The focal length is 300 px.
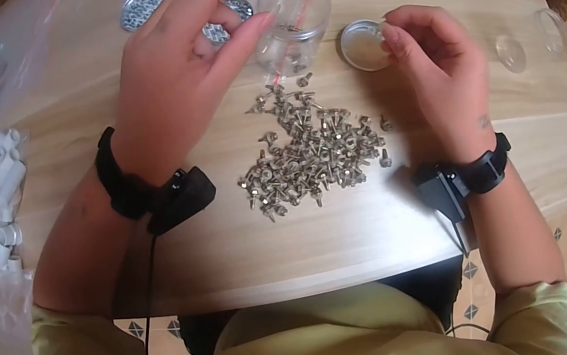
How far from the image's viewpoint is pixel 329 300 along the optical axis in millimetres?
348

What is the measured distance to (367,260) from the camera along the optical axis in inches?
12.38

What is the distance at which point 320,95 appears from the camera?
1.034 feet

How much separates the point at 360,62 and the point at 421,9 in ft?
0.375

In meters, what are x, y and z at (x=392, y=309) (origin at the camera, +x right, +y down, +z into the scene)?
(0.133, 0.166, 0.334)

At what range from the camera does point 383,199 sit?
312mm

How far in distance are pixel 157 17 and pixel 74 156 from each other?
290 millimetres

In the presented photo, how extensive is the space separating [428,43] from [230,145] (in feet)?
0.748

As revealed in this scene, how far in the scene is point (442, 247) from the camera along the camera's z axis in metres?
0.311

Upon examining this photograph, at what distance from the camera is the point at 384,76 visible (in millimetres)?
317

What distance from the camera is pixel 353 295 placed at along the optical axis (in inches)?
13.75

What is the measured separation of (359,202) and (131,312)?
29.6 centimetres

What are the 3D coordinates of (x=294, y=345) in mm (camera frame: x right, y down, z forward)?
(6, 169, 270)

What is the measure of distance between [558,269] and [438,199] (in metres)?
0.200

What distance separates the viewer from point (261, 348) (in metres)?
0.269

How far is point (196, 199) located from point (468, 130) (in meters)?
0.239

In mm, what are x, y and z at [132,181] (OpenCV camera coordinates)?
(-110, 2, 199)

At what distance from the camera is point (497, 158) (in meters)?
0.226
